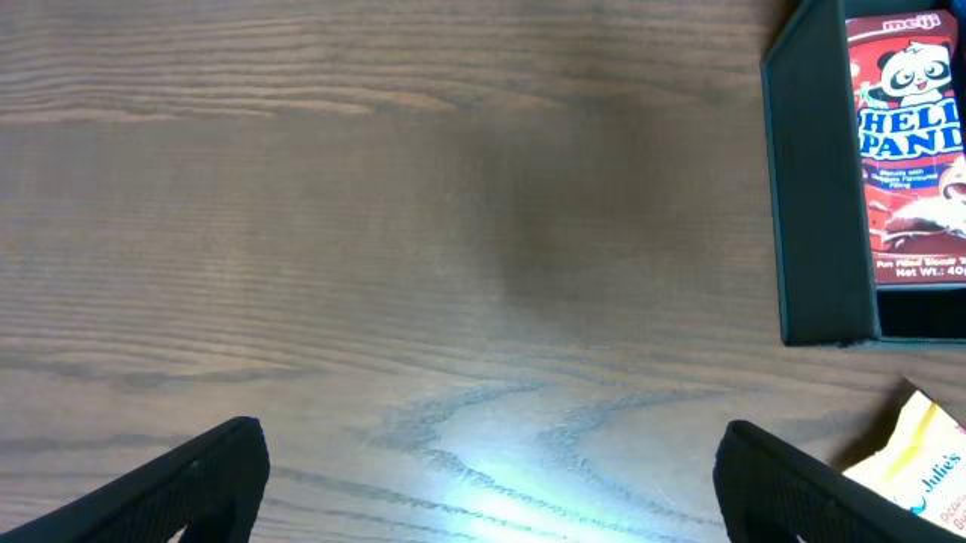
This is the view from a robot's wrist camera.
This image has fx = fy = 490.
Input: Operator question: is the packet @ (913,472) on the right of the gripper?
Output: yes
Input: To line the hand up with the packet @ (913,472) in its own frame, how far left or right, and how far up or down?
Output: right 8.6 inches; down 5.1 inches
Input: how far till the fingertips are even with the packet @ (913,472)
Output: around 4.2 inches
